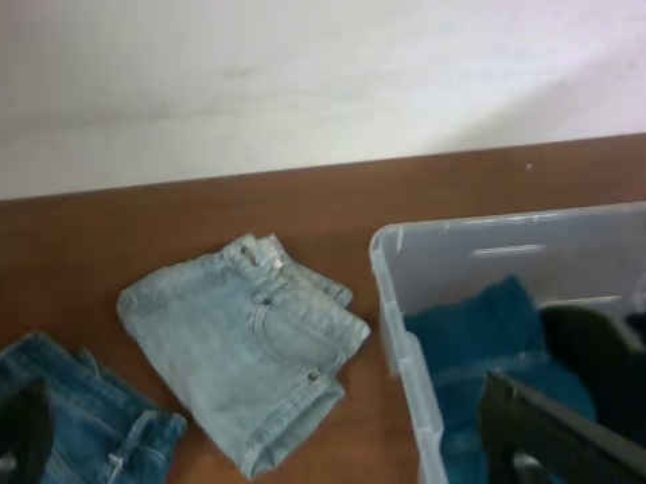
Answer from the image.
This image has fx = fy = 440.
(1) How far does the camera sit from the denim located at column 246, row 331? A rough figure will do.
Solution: 469 mm.
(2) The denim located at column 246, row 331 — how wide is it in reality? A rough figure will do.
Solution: 216 mm.
